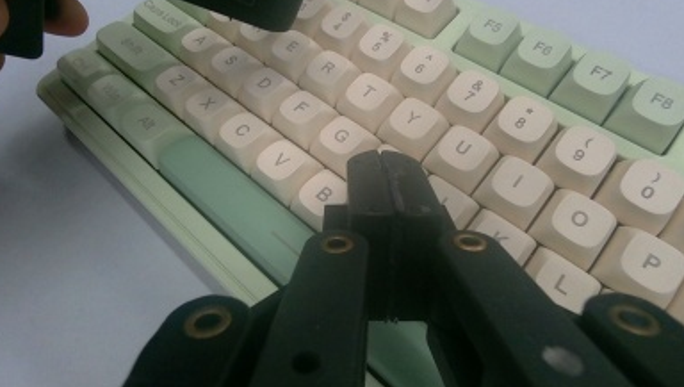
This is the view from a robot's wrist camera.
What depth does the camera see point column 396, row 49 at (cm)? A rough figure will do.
13 centimeters

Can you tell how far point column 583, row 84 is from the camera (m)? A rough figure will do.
0.12 meters

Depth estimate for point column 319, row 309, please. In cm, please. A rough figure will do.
6 centimeters

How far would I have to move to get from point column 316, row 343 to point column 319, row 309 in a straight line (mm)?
7 millimeters

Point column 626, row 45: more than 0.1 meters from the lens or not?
Yes

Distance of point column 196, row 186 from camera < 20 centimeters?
Yes

